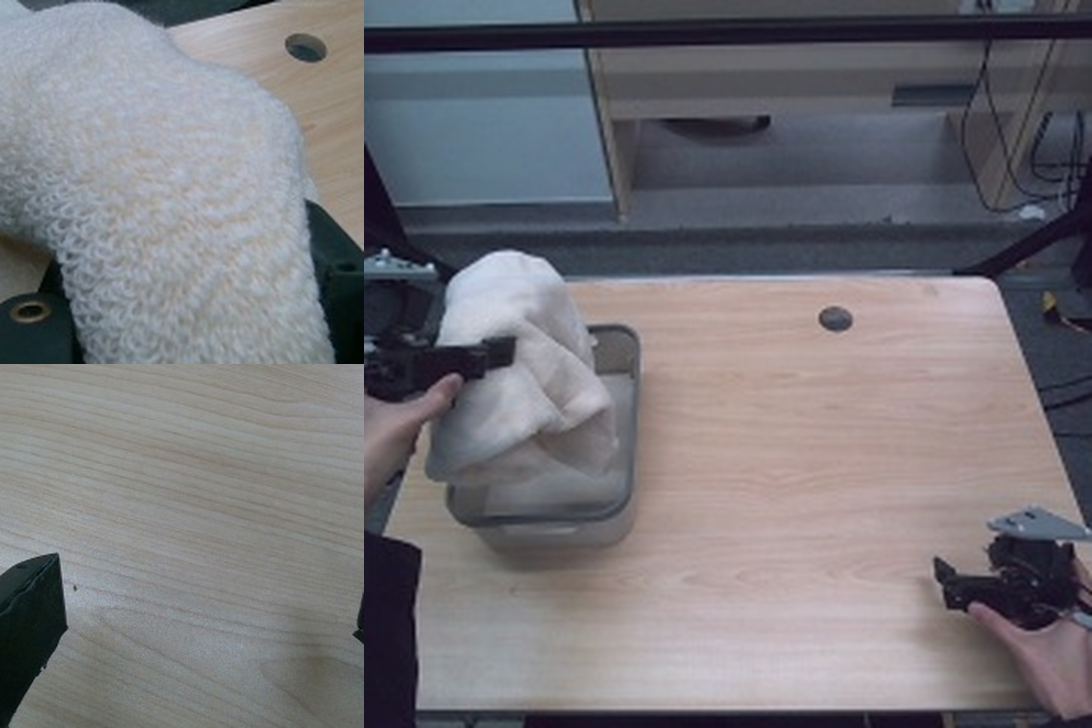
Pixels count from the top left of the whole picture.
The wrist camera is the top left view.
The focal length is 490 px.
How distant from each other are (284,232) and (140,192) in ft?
0.08

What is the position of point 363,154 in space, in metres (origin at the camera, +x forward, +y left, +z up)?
(0.497, -0.177, 0.027)

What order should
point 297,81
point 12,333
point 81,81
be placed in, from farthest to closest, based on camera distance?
point 297,81, point 81,81, point 12,333

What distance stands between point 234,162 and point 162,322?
30 mm

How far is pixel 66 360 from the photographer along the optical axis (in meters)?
0.06

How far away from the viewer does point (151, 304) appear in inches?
2.82

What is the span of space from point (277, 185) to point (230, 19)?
21.49 inches

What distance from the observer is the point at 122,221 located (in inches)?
3.02

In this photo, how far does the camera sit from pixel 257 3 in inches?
61.15

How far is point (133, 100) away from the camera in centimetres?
8.9

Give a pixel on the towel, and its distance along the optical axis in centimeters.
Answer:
(142, 205), 7.8 centimeters

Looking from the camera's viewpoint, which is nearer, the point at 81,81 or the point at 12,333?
the point at 12,333

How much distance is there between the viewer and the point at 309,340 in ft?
0.24

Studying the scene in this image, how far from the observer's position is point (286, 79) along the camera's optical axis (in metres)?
0.55

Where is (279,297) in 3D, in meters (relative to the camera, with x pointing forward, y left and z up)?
(0.074, -0.015, -0.018)

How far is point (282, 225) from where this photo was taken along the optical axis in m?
0.08
